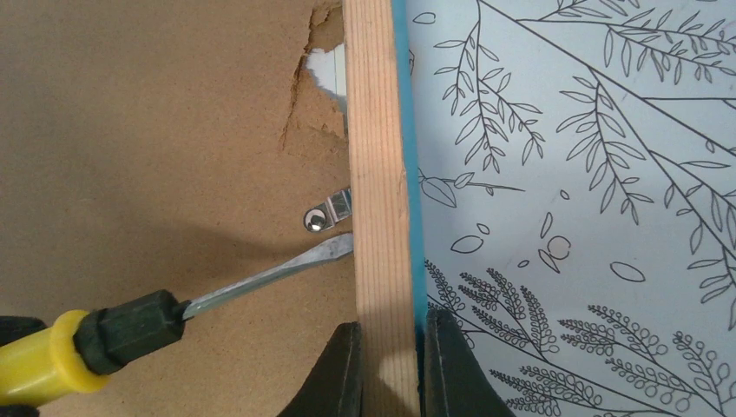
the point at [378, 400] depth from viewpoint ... 88 millimeters.
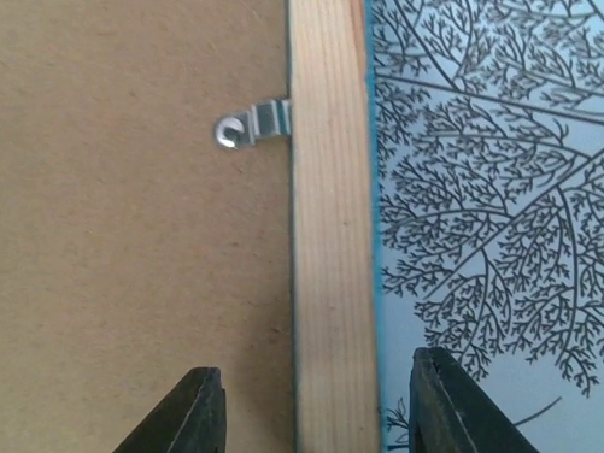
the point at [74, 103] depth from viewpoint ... 129 millimeters.
